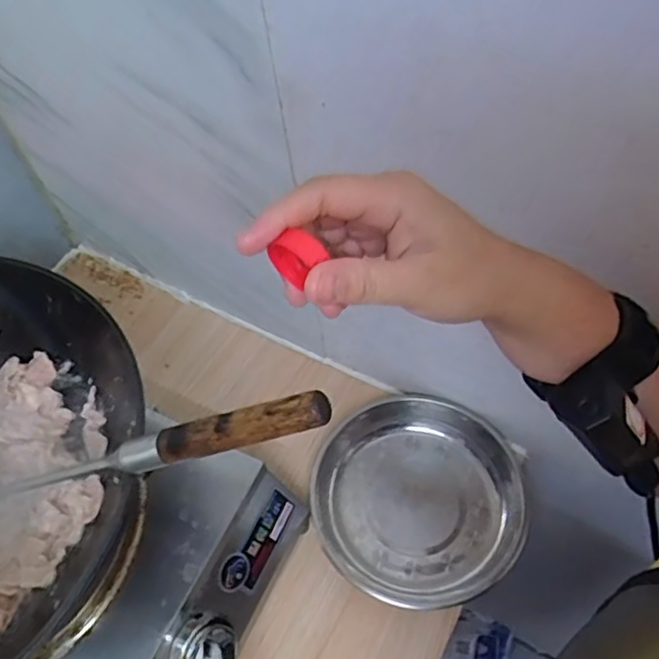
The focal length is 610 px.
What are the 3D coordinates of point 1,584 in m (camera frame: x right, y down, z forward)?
(-0.232, 0.180, 0.432)

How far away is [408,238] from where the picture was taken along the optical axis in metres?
0.283

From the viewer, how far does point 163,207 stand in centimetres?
67.1

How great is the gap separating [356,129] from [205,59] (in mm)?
131

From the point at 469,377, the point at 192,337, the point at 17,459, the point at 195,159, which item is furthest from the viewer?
the point at 192,337

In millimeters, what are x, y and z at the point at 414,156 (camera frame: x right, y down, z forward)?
(61, -124, 438)

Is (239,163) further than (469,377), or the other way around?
(469,377)

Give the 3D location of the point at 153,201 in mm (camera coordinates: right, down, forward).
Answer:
(-195, -141, 677)

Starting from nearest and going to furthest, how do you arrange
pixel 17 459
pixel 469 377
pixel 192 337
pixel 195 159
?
pixel 17 459
pixel 195 159
pixel 469 377
pixel 192 337

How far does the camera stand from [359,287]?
10.56 inches

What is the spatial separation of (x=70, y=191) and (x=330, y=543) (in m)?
0.530

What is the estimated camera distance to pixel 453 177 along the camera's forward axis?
0.429 metres

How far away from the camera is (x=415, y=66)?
14.98 inches

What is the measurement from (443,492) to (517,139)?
40.6 cm

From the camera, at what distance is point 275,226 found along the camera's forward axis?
269 mm

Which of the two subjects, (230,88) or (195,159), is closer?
(230,88)

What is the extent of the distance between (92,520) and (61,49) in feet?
1.356

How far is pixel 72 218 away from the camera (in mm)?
841

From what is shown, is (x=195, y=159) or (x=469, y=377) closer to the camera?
(x=195, y=159)

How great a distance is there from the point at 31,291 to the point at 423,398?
1.351 ft

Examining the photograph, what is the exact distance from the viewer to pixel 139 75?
1.717 ft

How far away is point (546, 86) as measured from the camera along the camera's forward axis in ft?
1.162

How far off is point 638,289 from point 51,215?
730mm
